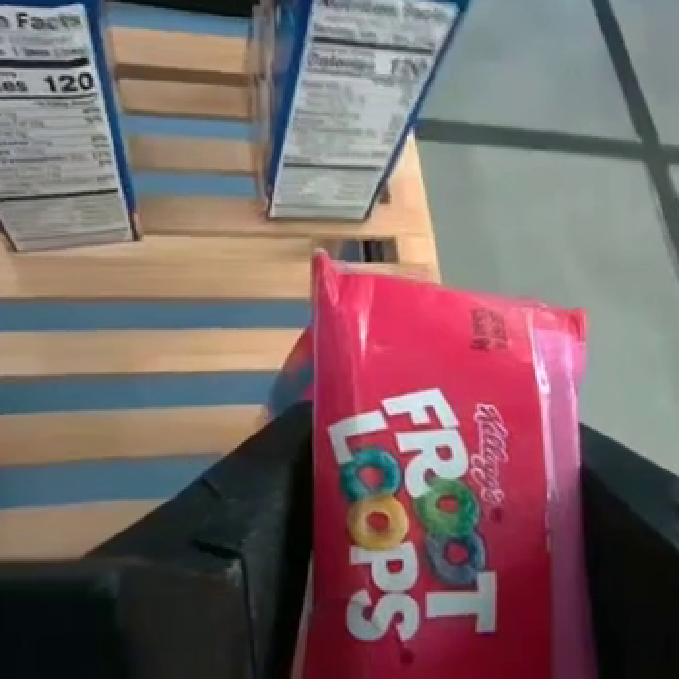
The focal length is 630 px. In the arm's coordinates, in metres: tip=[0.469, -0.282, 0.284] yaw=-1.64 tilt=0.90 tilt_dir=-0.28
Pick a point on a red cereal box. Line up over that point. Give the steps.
Red cereal box: at (445, 505)
Where the gripper would land: (433, 434)
Error right in the image ≈ -0.009 m
Error up in the image ≈ -0.020 m
Image right, in the arm's axes = (cos(yaw), sin(yaw)) = (cos(-1.64), sin(-1.64)) = (-0.069, -0.998)
Image up, in the arm's axes = (-sin(yaw), cos(yaw)) = (0.998, -0.069)
Move = error right × image right + error up × image up = -0.009 × (-0.069, -0.998) + (-0.020) × (0.998, -0.069) = (-0.019, 0.010) m
New position = tip + move = (0.469, -0.282) + (-0.019, 0.010) = (0.450, -0.272) m
Distance to move = √((-0.019)² + 0.010²) = 0.021 m
Lined up already (within 0.02 m)? 0.021 ≥ 0.02, so no
